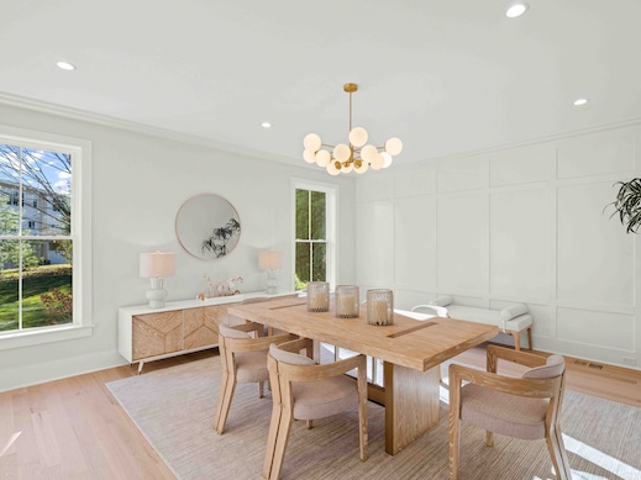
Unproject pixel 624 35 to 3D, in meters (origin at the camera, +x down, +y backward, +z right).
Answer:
(-1.30, -2.19, 1.94)

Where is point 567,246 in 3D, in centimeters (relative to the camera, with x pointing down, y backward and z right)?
(8, -415, 300)

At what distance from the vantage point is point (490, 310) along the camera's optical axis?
4.67m

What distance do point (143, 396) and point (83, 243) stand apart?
1.73m

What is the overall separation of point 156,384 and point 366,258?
13.1 ft

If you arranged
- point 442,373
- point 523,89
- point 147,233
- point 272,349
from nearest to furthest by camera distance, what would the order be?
point 272,349
point 523,89
point 442,373
point 147,233

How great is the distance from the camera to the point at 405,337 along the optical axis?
6.98ft

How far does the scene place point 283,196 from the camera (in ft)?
18.1

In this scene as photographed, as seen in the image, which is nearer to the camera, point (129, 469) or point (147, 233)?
point (129, 469)

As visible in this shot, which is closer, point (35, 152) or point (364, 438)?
point (364, 438)

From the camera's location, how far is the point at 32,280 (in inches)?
143

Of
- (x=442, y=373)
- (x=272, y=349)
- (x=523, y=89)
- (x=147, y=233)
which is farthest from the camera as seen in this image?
(x=147, y=233)

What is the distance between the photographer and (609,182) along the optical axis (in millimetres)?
3844

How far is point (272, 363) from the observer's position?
2061mm

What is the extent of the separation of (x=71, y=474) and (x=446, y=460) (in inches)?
90.4

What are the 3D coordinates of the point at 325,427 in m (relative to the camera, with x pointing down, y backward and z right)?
(1.40, -2.59, 0.04)

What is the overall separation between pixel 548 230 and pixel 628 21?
272 cm

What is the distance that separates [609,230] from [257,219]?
441 centimetres

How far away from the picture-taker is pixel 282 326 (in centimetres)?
253

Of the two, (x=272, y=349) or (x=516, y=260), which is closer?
(x=272, y=349)

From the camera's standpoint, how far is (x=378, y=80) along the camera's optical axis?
2.85 m

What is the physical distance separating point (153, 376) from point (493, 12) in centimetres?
415

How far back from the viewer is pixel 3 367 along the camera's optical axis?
131 inches
